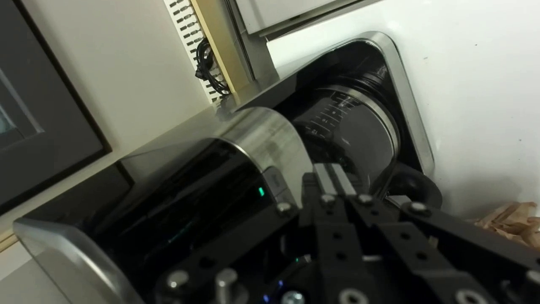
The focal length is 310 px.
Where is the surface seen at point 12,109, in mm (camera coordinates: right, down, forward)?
(-323, -55, 388)

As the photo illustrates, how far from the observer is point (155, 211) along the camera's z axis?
0.486 ft

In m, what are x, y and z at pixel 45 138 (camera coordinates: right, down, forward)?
(-0.299, -0.020, 0.411)

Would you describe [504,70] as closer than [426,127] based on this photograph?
Yes

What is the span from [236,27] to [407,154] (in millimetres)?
391

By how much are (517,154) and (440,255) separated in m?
0.347

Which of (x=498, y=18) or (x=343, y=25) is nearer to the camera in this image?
(x=498, y=18)

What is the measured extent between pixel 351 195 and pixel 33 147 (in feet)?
1.417

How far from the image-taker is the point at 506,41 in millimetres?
309

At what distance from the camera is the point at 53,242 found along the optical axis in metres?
0.133

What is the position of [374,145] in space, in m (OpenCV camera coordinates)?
(0.112, -0.009, 0.334)

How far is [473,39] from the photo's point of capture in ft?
1.064

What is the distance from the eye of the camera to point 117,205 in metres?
0.147

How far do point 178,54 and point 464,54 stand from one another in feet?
1.572

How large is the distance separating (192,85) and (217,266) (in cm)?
57.1

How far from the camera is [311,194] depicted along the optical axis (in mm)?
142

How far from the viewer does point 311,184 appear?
0.153 m

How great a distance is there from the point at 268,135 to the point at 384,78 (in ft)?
0.726

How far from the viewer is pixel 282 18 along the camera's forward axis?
63.7 cm

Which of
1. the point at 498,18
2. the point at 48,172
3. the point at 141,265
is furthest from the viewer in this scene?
the point at 48,172

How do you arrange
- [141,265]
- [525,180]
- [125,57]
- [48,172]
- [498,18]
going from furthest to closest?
[125,57], [48,172], [525,180], [498,18], [141,265]

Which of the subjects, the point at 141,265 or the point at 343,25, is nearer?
the point at 141,265

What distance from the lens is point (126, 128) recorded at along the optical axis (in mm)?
517
